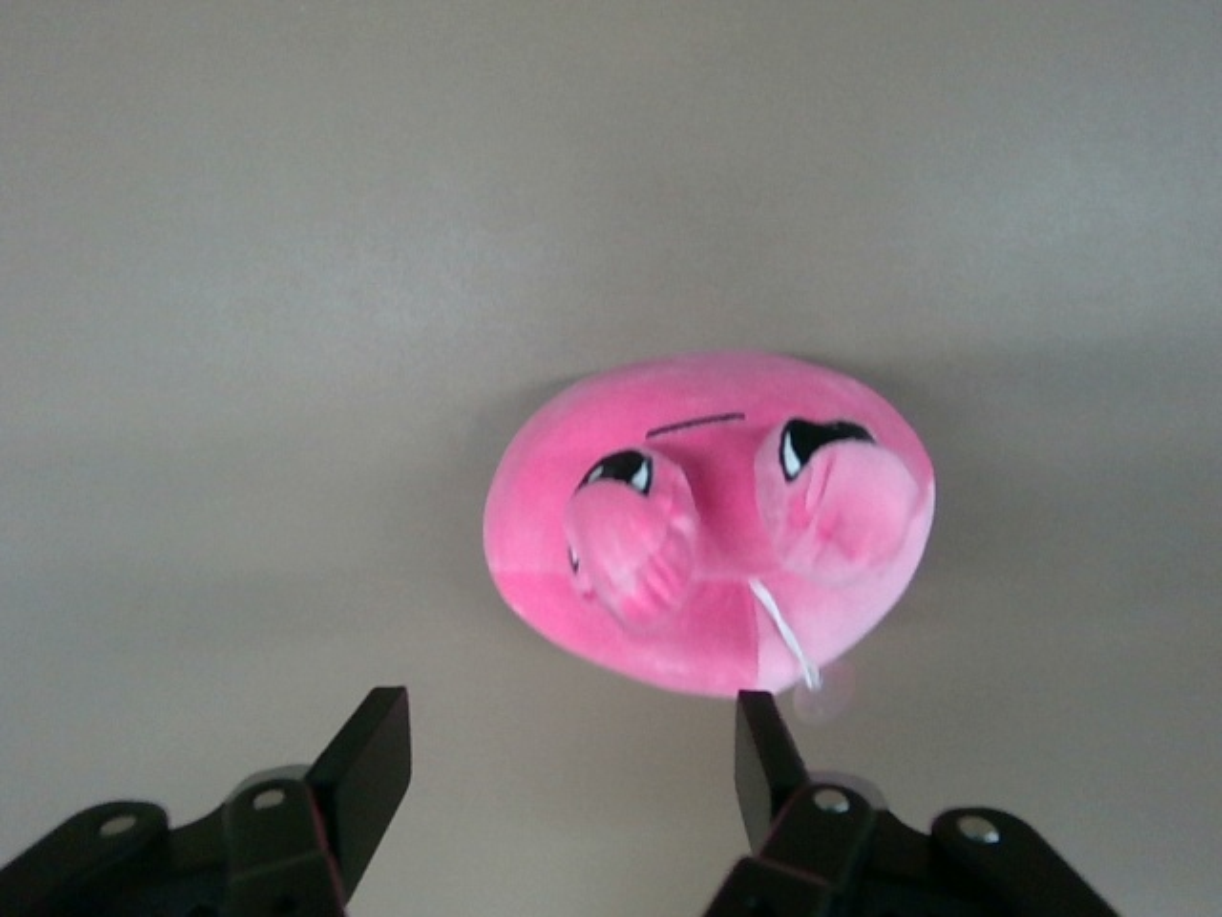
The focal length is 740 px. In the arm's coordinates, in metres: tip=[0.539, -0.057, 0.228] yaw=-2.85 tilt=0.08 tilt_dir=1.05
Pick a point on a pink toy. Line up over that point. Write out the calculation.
Pink toy: at (707, 520)
Going straight down, the gripper lands at: (622, 520)
Offset right in the picture ~ 0.036 m
Offset up in the picture ~ 0.032 m
Picture right, in the arm's axes = (cos(yaw), sin(yaw)) = (cos(-2.85), sin(-2.85)) = (-0.958, -0.287)
Picture up, in the arm's axes = (-sin(yaw), cos(yaw)) = (0.287, -0.958)
Move = offset right * picture right + offset up * picture up = 0.036 * (-0.958, -0.287) + 0.032 * (0.287, -0.958) = (-0.025, -0.041) m
Goal = tip + move = (0.539, -0.057) + (-0.025, -0.041) = (0.514, -0.098) m
Distance to move = sqrt((-0.025)**2 + (-0.041)**2) = 0.048 m
Lined up to begin with (within 0.02 m)? 0.048 >= 0.02, so no
